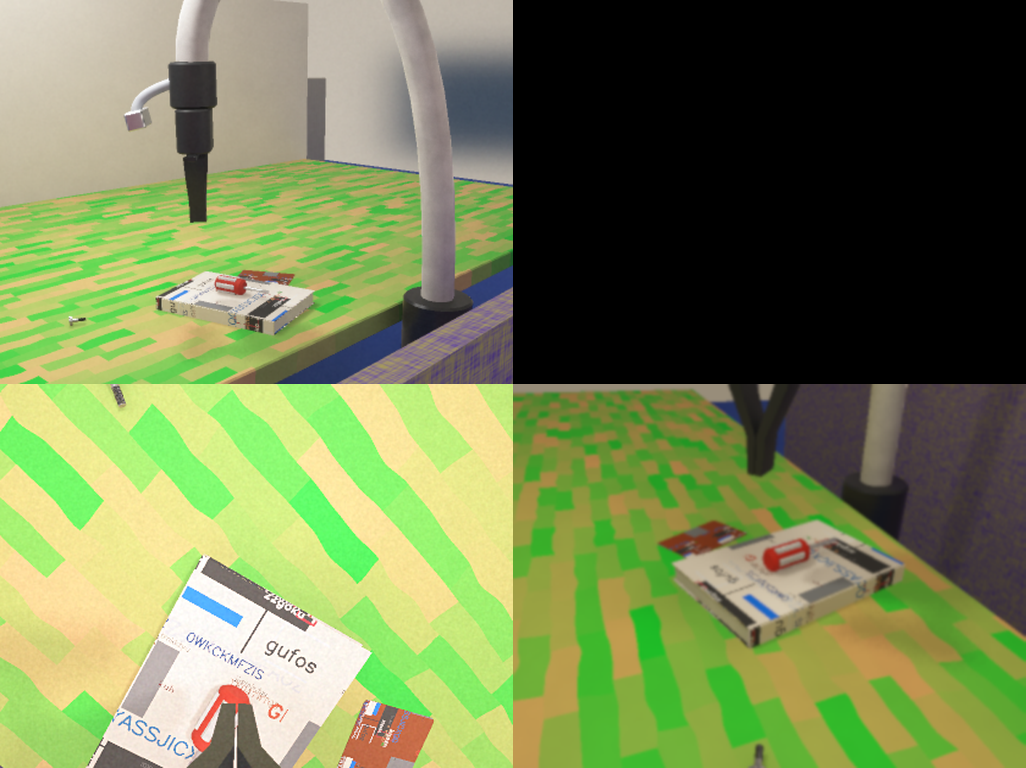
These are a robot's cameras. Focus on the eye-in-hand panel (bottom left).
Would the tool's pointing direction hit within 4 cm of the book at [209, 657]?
yes
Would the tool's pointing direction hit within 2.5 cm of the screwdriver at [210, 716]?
no
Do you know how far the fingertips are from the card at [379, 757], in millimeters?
182 mm
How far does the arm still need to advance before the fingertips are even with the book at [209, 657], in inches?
3.9 in
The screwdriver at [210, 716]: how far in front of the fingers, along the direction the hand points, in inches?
3.2 in
